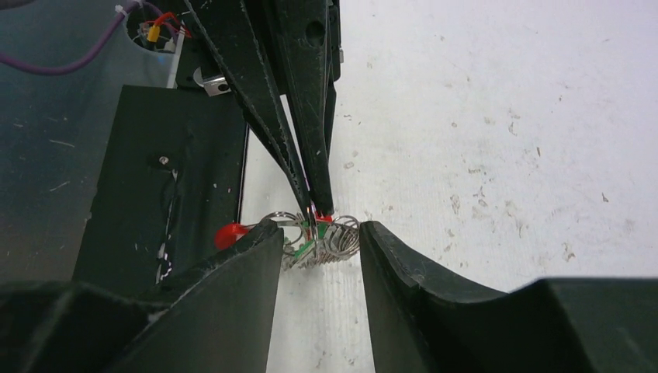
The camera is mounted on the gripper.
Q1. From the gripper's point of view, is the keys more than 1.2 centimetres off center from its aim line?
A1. Yes.

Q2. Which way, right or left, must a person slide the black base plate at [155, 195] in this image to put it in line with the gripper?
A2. Right.

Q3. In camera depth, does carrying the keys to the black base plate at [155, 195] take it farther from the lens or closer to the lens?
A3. Farther.

